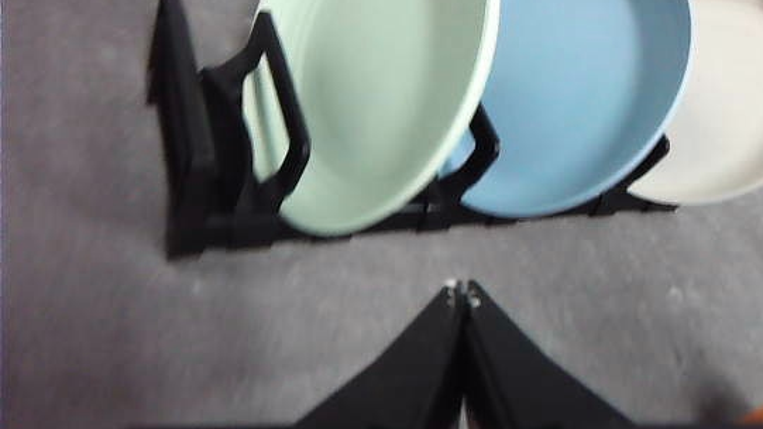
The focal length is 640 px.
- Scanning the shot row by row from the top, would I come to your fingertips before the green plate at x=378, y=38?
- No.
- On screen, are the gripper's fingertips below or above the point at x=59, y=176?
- Below.
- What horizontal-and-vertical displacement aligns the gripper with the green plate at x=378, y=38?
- 1.9 inches to the left, 0.6 inches up.
